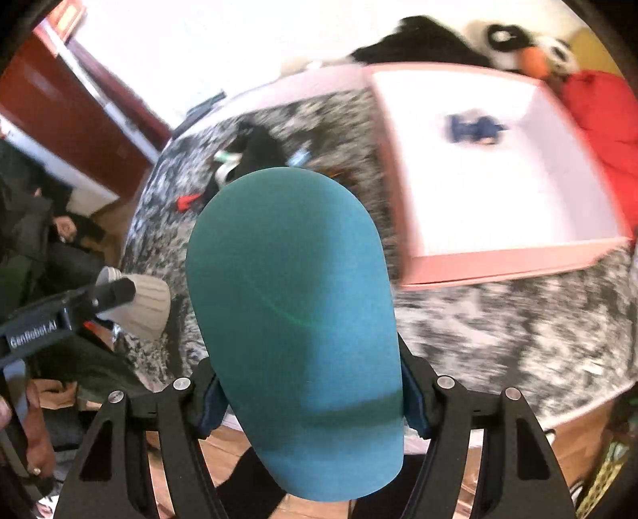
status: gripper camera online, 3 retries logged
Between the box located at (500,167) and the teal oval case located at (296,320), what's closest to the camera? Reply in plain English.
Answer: Depth-wise, of the box located at (500,167) and the teal oval case located at (296,320), the nearer is the teal oval case.
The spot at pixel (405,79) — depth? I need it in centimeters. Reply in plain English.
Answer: Measured from the camera, the spot at pixel (405,79) is 37.6 cm away.
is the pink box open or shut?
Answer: it's open, with its white inside showing.
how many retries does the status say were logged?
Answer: the status says 3 retries were logged.
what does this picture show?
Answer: a gripper holds a rounded teal object above a black and white mottled surface, next to an open pink box with a small blue item in it.
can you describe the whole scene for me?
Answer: a black gripper is holding a smooth teal object with rounded ends over a mottled black and white surface. an open pink box with a small dark blue item inside sits on that surface, with plush toys and something red behind it. on the left there's a reddish-brown door and what looks like a person in dark clothes.
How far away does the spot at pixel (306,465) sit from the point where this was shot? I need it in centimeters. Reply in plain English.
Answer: The camera sees the spot at pixel (306,465) at a depth of 7.3 cm.
